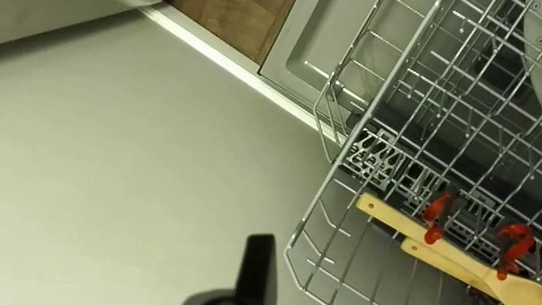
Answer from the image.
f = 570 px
- In three-dimensional space, how far apart are point (210,181) and the wooden spoon at (526,299)? Use millimetres. A rough figure will do.
- 493 millimeters
- What's the distance from my viewpoint to the wooden spoon at (526,299)? Use millimetres. A rough figure will do.
- 679 millimeters
- Which of point (539,224) and point (354,87) is the camera farther from?
- point (354,87)
- How far into the scene is point (210,181), counting from the camera? Use millimetres. A rough figure will do.
- 906 millimeters
- From this vantage point, how far off is point (148,71)? Use millimetres. A rough figure will do.
- 1087 millimeters
- Straight-line distance, point (354,87) to point (321,58)? Use millimetres. A rough figure will do.
- 79 millimeters
- Which is the far one, point (42,284) or point (321,58)?
- point (321,58)
